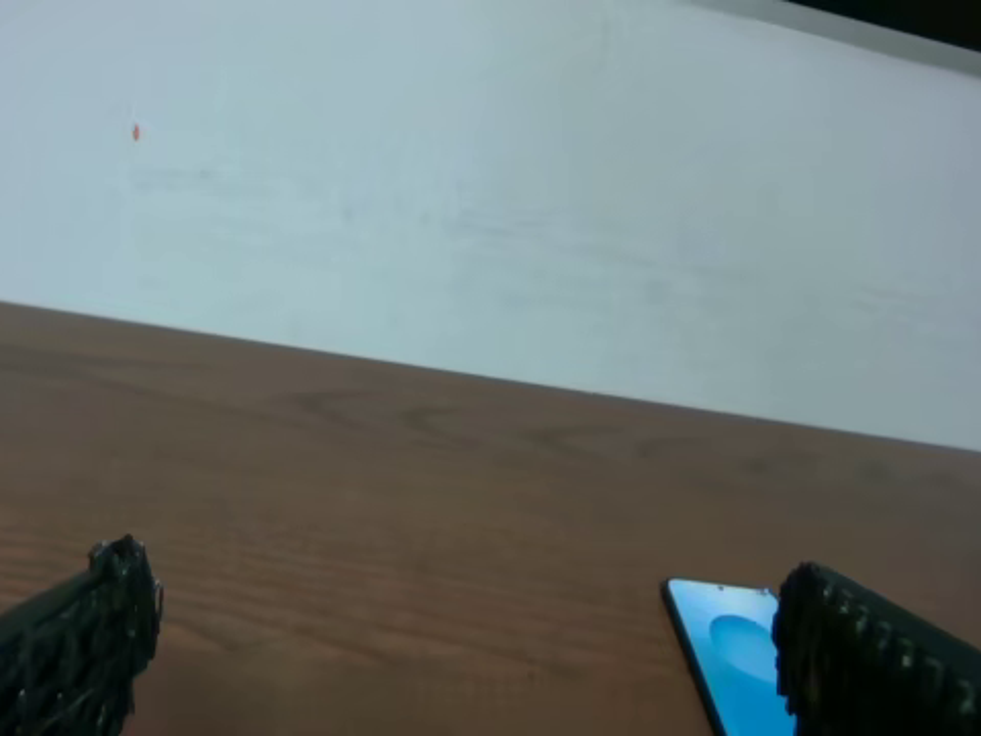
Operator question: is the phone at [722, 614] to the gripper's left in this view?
no
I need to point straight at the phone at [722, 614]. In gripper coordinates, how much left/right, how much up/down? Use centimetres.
Move 15.2 centimetres right and 23.1 centimetres down.
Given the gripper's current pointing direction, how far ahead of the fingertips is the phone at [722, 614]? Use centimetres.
Around 21.8 centimetres forward.
